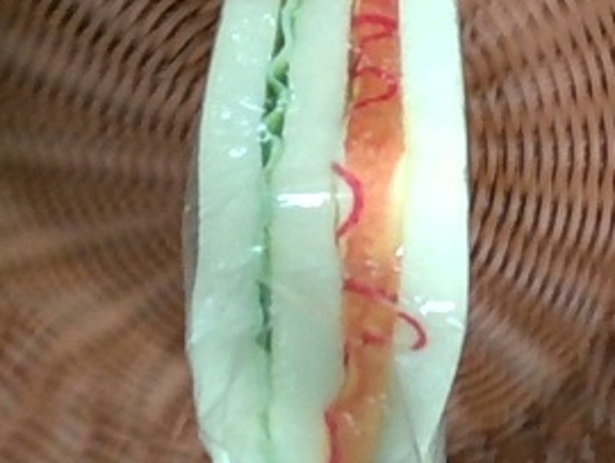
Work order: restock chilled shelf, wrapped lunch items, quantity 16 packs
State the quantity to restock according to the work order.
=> 16 packs
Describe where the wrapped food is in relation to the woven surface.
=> The wrapped food is resting on the brown woven surface.
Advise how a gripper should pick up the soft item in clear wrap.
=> Grip it gently from both sides with light, even force so the soft bread and filling aren't crushed.
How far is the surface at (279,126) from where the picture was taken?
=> The depth is 144 mm.
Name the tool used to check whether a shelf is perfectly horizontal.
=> A spirit level
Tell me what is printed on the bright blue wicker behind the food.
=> The wicker is brown rather than bright blue, and no printing can be seen on it.
